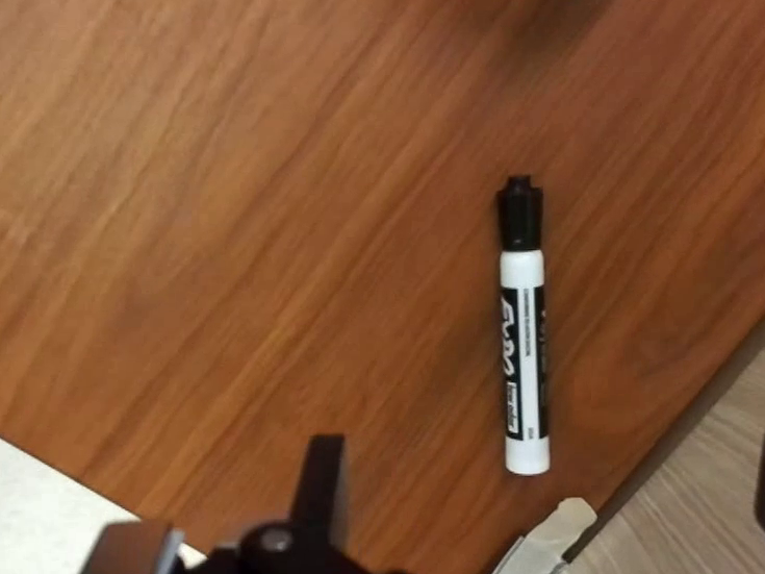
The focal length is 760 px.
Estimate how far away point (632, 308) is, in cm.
31.1
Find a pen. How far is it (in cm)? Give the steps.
Location: (527, 338)
Edges: (519, 175), (527, 476)
Span in the image = √((527 − 519)² + (476 − 175)²) = 301 px
Physical span ≈ 11.9 cm
Depth = focal length × physical span / span in the image = 760 × 11.9 / 301 = 30.0 cm
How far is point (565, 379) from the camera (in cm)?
31.7
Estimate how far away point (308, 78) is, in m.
0.27
